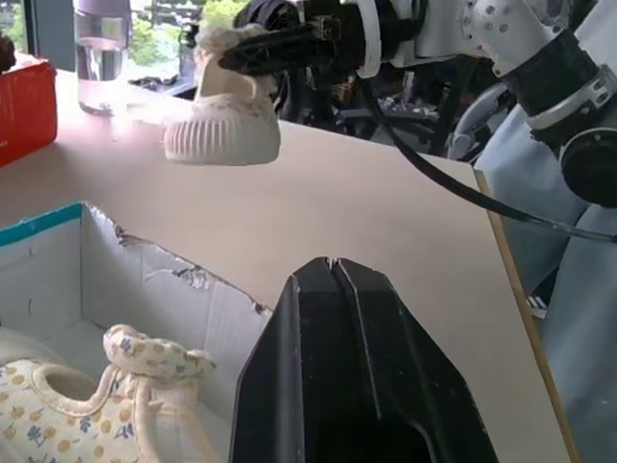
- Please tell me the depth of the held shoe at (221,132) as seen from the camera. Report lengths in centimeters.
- The held shoe at (221,132) appears at a camera distance of 36.1 cm.
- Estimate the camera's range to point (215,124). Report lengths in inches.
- In camera coordinates, point (215,124) has a depth of 14.2 in.
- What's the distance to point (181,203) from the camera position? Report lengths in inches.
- The distance between the lens and point (181,203) is 19.6 in.
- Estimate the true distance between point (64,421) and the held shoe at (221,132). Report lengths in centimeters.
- The distance of point (64,421) from the held shoe at (221,132) is about 21.9 cm.
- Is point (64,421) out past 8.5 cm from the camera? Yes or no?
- yes
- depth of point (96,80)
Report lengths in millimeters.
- The camera sees point (96,80) at a depth of 645 mm.
